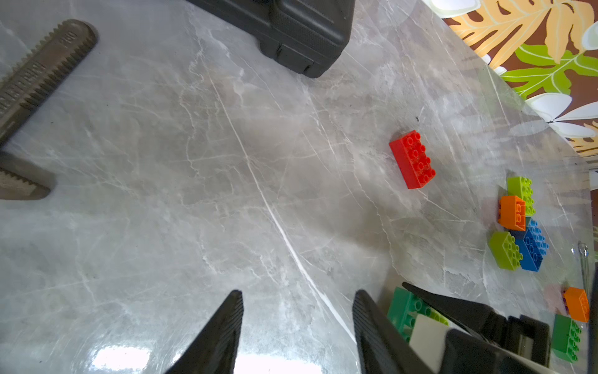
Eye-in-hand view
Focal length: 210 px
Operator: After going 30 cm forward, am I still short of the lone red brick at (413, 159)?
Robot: no
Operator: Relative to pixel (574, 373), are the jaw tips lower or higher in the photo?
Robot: higher
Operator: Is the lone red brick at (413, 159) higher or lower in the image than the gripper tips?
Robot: higher
